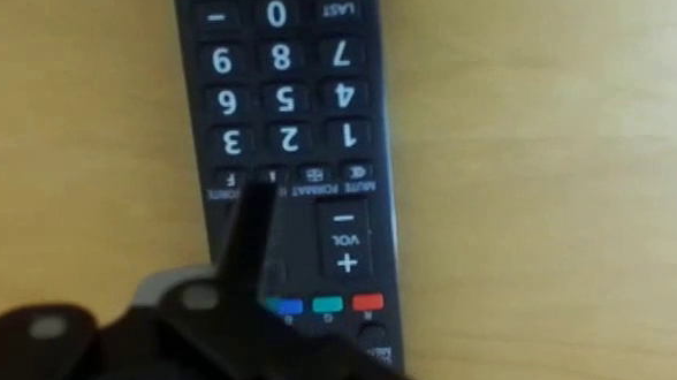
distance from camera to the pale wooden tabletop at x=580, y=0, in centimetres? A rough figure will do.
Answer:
approximately 22 centimetres
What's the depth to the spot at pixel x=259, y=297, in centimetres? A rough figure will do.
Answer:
approximately 13 centimetres
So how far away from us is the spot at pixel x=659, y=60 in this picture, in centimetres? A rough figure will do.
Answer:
approximately 23 centimetres
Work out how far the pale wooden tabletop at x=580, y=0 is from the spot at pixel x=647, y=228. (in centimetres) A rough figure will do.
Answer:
approximately 7 centimetres
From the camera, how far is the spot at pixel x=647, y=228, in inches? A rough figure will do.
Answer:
approximately 10 inches
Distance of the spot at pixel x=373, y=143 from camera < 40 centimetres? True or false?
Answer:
true
